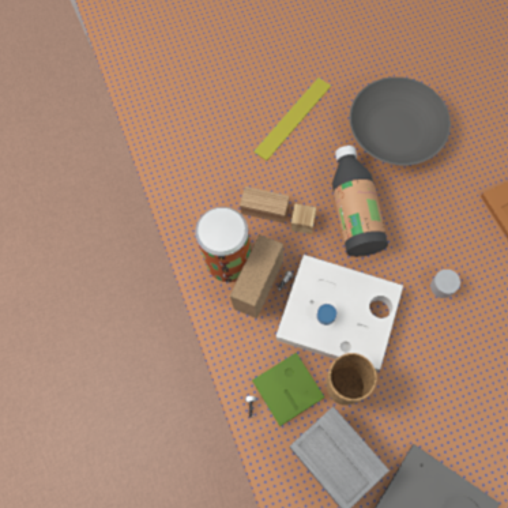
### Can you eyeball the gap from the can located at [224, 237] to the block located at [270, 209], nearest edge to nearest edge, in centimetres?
4.3

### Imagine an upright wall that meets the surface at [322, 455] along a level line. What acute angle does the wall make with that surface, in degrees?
90

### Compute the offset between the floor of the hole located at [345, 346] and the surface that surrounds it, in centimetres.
0.9

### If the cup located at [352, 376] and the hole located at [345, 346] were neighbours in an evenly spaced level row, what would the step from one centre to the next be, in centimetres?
4.8

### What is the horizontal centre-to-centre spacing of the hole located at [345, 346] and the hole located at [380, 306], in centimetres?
7.5

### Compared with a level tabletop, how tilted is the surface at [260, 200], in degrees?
1

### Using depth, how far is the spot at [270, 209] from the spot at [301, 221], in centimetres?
4.8

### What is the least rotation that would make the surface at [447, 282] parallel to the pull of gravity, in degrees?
90

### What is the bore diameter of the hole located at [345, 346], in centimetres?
1.5

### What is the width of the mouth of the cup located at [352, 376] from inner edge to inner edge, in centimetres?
5.4

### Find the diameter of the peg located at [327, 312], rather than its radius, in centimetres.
2.6

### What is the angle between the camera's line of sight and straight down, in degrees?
20

